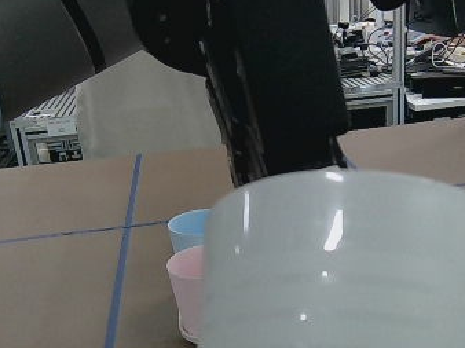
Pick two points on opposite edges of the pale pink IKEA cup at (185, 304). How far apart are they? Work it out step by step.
Physical size ≈ 9.3 cm
Edge pixels: (185, 249), (185, 337)
Size in the image = 337 - 249 = 88 px
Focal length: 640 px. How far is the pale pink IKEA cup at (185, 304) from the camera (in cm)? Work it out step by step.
Depth = focal length · physical size / size in the image = 640 · 9.3 / 88 = 67.6 cm
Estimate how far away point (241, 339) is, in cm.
13.7
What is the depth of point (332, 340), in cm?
12.7
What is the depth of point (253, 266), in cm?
13.9
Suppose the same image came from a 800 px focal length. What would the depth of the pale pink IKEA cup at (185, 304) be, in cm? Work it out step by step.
Depth = focal length · physical size / size in the image = 800 · 9.3 / 88 = 84.5 cm
